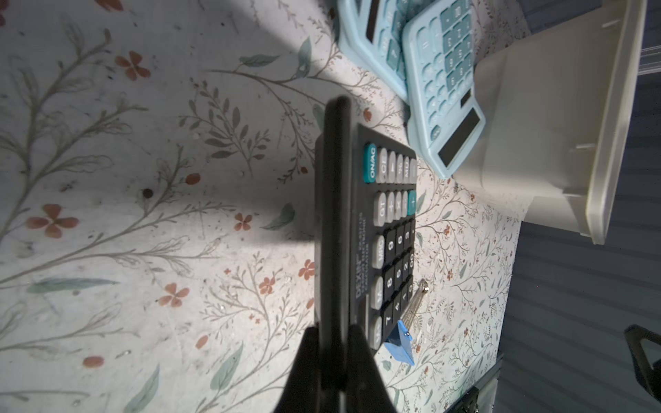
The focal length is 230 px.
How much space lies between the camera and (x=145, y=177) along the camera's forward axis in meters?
0.121

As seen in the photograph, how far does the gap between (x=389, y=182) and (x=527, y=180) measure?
0.209 m

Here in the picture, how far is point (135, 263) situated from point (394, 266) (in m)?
0.146

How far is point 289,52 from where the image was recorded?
0.160 metres

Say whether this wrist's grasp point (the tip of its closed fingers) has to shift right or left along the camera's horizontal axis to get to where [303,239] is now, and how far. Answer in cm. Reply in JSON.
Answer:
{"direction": "left", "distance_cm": 2.1}

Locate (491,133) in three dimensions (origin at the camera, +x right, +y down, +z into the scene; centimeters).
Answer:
(19.8, -8.4, 28.5)

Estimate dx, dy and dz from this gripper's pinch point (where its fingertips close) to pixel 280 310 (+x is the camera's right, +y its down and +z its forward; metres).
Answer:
(-0.039, 0.026, 0.086)

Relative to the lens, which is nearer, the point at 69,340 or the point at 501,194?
the point at 69,340

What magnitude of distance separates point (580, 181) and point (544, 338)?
24.28 inches

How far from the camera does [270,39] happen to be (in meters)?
0.150

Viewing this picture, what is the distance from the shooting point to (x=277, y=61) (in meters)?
0.155

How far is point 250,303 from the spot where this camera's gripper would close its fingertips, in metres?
0.091

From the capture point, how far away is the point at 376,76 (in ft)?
0.707

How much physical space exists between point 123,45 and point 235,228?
0.101m

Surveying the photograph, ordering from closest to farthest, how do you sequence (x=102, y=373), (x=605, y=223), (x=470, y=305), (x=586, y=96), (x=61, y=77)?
(x=61, y=77)
(x=102, y=373)
(x=586, y=96)
(x=605, y=223)
(x=470, y=305)

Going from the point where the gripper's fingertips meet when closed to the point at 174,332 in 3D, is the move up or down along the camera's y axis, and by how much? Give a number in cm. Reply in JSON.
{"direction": "down", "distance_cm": 2.0}

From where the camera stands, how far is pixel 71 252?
0.107m

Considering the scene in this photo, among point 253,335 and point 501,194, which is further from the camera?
point 501,194

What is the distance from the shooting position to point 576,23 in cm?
23.6

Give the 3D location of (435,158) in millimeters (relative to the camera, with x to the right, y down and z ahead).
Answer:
(111, -47, 244)

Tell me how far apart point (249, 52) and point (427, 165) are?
22.5 centimetres

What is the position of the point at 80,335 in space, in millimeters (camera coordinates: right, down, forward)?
(-122, 59, 112)

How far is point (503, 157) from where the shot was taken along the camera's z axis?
26.7 cm

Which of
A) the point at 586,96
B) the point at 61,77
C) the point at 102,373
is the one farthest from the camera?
the point at 586,96

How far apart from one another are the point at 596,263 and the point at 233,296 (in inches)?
31.32

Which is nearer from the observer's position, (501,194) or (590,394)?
(501,194)

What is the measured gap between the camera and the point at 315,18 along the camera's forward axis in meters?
0.168
